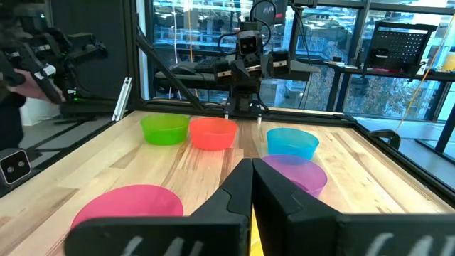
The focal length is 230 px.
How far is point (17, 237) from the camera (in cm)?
27.5
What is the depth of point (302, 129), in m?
0.71
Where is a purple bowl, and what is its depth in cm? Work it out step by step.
Pixel: (303, 173)
Edge pixels: (276, 155), (324, 186)
Span in pixels = sqrt((324 - 276)^2 + (186 - 155)^2) = 57 px
Real span ≈ 10.2 cm
Distance from the camera = focal length * real span / span in pixels = 230 * 10.2 / 57 = 41.2 cm
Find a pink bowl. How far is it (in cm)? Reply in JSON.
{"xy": [138, 200], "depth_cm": 30.9}
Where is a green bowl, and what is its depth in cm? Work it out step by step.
Pixel: (173, 131)
Edge pixels: (142, 129), (187, 129)
Span in pixels = 187 - 142 = 45 px
Real span ≈ 10.3 cm
Distance from the camera = focal length * real span / span in pixels = 230 * 10.3 / 45 = 52.6 cm
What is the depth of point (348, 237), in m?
0.04
